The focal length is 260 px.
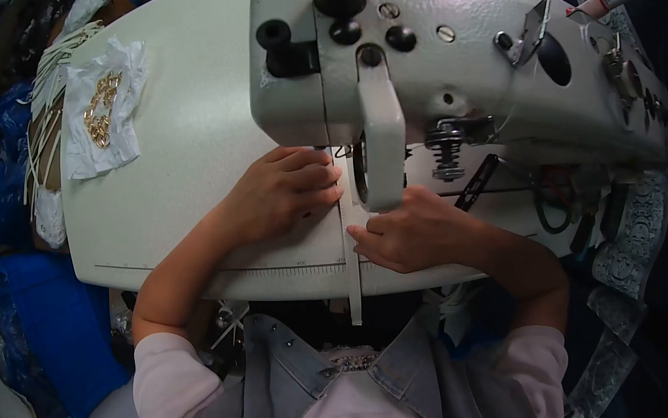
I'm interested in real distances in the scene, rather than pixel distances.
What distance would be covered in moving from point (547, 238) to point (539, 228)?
0.030 meters

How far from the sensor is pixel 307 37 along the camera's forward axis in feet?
0.259

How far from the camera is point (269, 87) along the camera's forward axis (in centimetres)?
8.4

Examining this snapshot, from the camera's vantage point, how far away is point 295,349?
0.306 m

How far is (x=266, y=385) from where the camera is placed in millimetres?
256

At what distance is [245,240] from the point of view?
25.2 cm

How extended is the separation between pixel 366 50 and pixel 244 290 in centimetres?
32.8

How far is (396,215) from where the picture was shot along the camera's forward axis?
23.5 cm

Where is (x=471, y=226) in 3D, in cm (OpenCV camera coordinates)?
(13.8, 1.8, 23.7)

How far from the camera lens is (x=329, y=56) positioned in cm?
8.0

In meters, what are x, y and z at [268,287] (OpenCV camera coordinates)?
(-0.085, 0.103, 0.326)

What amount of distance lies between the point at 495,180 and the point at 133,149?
0.509m

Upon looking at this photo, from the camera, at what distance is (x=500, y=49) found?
76mm

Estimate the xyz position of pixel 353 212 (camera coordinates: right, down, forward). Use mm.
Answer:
(24, 4, 310)

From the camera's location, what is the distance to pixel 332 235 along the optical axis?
1.032ft

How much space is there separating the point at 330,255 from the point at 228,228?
12.9 cm

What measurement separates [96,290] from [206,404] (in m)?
0.934
